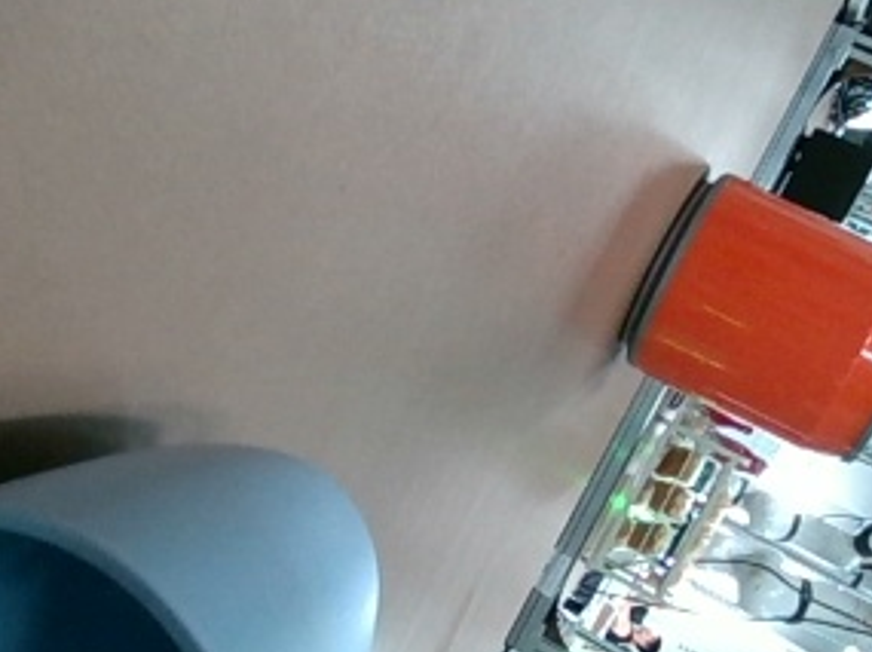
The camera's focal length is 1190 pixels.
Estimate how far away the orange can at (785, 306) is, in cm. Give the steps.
Real size ~ 17.4 cm
Edges: (732, 412), (828, 221)
Apparent size = sqrt((828 - 732)**2 + (412 - 221)**2) = 214 px
Distance = focal length * real size / apparent size = 1190 * 17.4 / 214 = 96.8 cm
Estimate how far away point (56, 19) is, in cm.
16.3
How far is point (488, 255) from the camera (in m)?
0.45
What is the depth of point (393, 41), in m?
0.27
